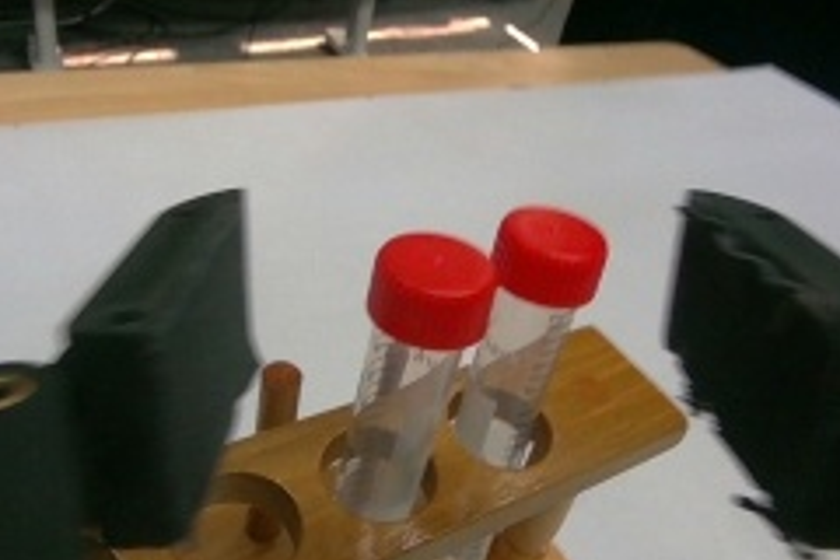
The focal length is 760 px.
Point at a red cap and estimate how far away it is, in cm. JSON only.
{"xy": [432, 299], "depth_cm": 9.6}
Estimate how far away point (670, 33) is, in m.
1.53
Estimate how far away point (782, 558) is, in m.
0.25
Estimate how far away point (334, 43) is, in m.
2.04
